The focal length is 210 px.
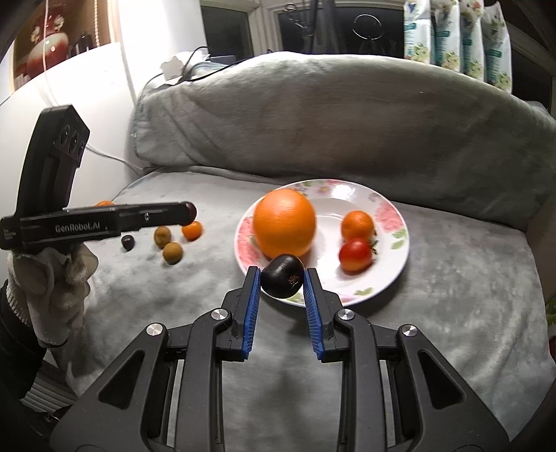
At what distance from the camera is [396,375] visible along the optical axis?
0.177ft

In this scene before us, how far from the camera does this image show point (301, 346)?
0.15 metres

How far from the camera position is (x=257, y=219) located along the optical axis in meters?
0.20

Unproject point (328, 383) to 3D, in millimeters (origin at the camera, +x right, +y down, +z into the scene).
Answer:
(36, 122, 122)

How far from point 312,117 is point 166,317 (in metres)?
0.28

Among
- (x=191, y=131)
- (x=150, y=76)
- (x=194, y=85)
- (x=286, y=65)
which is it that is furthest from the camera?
(x=150, y=76)

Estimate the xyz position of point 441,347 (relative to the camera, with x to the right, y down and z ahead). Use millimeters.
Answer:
(137, 108, 117)

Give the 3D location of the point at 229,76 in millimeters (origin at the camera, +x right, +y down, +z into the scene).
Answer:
(-74, -211, 259)

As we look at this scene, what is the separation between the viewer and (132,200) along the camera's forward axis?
38.6cm

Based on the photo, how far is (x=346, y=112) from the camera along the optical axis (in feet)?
0.73

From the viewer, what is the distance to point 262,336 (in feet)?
0.53

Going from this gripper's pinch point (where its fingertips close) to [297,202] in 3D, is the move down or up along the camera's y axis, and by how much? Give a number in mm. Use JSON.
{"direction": "up", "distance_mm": 52}

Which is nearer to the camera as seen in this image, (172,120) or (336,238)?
(336,238)

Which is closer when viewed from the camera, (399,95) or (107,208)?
(107,208)

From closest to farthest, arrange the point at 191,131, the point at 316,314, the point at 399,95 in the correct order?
1. the point at 316,314
2. the point at 399,95
3. the point at 191,131

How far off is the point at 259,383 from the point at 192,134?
392 millimetres

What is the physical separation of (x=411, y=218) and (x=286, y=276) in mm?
214

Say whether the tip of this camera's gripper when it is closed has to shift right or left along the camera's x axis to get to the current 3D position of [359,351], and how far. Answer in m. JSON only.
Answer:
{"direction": "right", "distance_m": 0.025}

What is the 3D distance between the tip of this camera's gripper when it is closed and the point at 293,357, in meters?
0.07

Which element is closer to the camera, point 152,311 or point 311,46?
point 152,311

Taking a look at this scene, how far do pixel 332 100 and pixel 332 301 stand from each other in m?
0.23

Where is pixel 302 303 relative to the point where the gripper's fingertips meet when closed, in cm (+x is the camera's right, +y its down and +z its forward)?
(1.6, 2.7, 2.3)

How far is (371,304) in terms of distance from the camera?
0.553 ft

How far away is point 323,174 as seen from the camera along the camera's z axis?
0.978 ft

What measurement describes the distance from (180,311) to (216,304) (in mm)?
41

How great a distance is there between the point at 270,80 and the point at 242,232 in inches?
7.70

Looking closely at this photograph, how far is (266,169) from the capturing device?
345 millimetres
